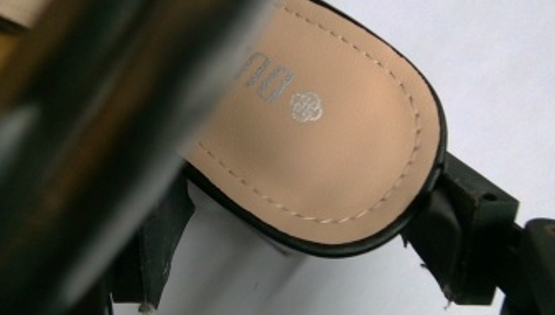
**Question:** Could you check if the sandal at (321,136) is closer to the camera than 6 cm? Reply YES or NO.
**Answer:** NO.

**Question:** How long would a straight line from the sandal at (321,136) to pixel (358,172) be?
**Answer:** 1.1 cm.

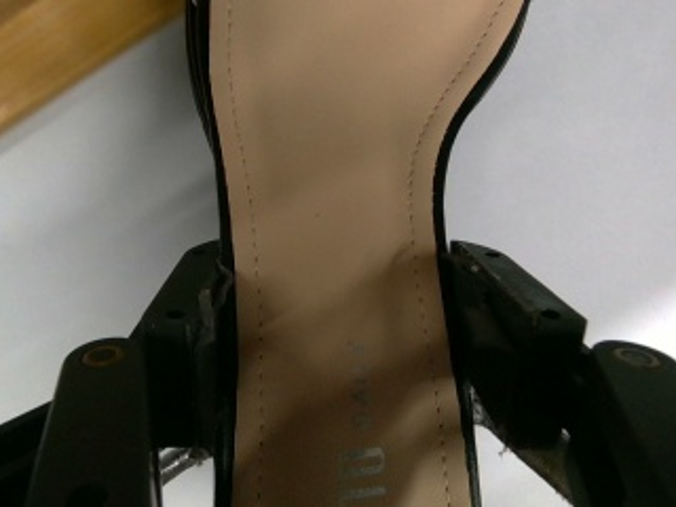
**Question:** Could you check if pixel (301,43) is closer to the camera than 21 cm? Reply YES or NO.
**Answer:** YES.

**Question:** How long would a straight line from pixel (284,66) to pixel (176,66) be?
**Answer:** 6.9 cm.

